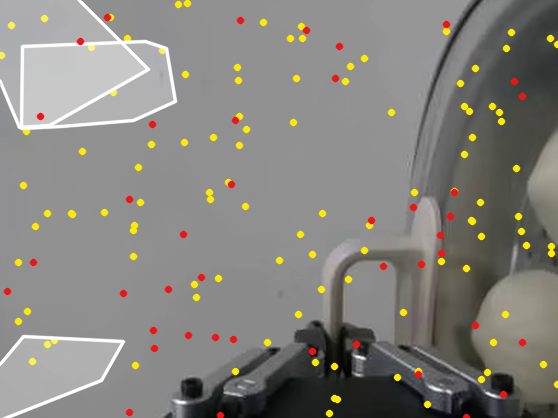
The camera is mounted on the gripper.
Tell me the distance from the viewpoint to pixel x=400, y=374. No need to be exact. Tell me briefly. The range from the camera to pixel x=400, y=374 is 7 inches.
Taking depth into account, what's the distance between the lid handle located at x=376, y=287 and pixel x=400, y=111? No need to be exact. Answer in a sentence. In the real scene, the lid handle located at x=376, y=287 and pixel x=400, y=111 are separated by 7 inches, point to point.
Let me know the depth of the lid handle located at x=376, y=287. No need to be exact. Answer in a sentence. Along the camera's viewing axis, the lid handle located at x=376, y=287 is 20 inches out.
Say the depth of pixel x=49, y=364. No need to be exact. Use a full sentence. The distance between the camera and pixel x=49, y=364 comes out to 20 inches.
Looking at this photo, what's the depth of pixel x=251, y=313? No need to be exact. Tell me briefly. The distance from the camera to pixel x=251, y=313 is 20 inches.
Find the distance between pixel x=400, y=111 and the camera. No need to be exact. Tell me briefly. Measured from the camera, pixel x=400, y=111 is 19 inches away.
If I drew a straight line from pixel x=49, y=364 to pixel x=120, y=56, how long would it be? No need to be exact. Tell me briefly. Pixel x=49, y=364 and pixel x=120, y=56 sit about 13 inches from each other.
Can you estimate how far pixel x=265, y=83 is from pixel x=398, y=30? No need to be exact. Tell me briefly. The Euclidean distance from pixel x=398, y=30 to pixel x=265, y=83 measures 6 inches.
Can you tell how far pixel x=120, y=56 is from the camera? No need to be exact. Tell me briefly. Pixel x=120, y=56 lies at roughly 19 inches from the camera.
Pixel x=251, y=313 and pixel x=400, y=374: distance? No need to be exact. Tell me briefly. The straight-line distance between pixel x=251, y=313 and pixel x=400, y=374 is 13 inches.
